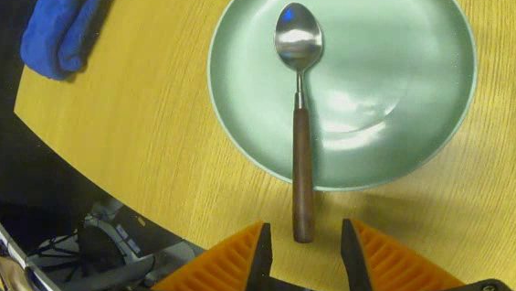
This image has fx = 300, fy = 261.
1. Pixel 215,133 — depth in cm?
approx. 26.9 centimetres
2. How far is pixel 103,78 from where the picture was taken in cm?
approx. 33.5 centimetres
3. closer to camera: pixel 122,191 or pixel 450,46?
pixel 450,46
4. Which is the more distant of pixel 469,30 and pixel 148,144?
pixel 148,144
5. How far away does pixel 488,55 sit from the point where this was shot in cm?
approx. 17.3 centimetres
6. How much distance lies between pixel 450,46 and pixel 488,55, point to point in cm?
approx. 4.1 centimetres
